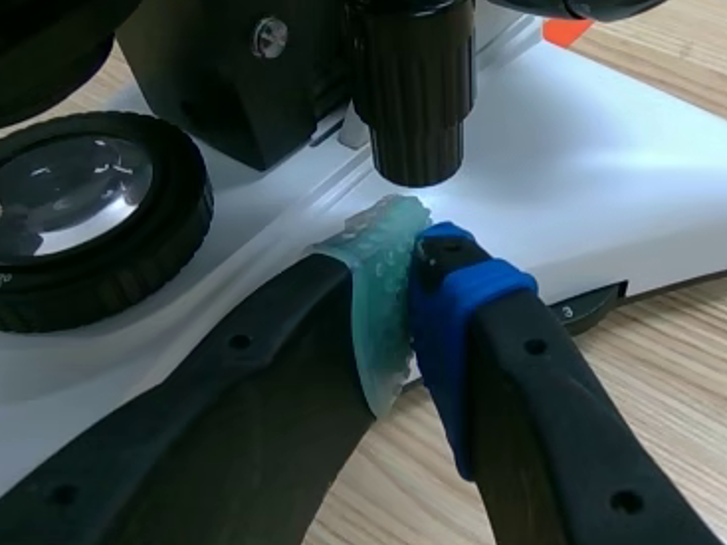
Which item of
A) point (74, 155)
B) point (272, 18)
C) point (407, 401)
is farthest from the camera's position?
point (407, 401)

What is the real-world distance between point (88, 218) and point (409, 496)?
11.3 cm

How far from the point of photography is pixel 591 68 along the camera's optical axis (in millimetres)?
252

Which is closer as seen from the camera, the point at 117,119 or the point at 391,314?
the point at 391,314

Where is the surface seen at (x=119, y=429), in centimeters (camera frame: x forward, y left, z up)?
(8.0, 2.3, -1.5)

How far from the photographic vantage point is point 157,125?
20.8 centimetres

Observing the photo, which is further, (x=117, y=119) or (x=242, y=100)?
(x=117, y=119)

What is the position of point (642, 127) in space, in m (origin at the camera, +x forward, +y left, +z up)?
(0.236, -0.089, 0.046)

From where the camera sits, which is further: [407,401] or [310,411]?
[407,401]

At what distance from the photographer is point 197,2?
0.537 ft

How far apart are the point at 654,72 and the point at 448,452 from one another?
212mm

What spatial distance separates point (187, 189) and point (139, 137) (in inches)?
0.88

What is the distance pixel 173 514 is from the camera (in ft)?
0.251

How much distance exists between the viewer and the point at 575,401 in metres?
0.080

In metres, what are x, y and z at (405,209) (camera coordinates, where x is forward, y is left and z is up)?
(0.137, -0.008, 0.011)

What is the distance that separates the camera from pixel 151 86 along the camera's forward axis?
0.690 feet

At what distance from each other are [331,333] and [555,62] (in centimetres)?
17.9

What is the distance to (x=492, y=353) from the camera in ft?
0.302

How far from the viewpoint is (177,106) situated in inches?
8.27

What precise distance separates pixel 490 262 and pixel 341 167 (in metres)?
0.106

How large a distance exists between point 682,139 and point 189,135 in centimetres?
14.8

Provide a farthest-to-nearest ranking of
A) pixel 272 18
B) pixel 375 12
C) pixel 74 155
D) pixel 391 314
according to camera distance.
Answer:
pixel 74 155, pixel 272 18, pixel 375 12, pixel 391 314

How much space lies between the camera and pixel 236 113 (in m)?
0.193
